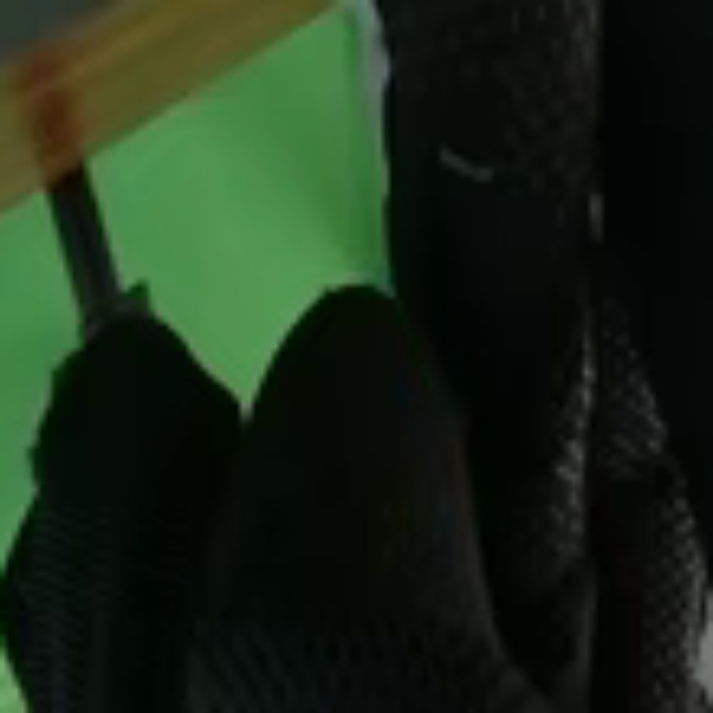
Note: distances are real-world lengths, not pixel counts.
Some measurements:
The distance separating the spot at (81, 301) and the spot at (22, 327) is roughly 32.1 in.
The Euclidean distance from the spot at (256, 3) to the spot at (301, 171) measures 35.2 in.
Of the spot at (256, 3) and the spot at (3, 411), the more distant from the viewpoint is the spot at (3, 411).
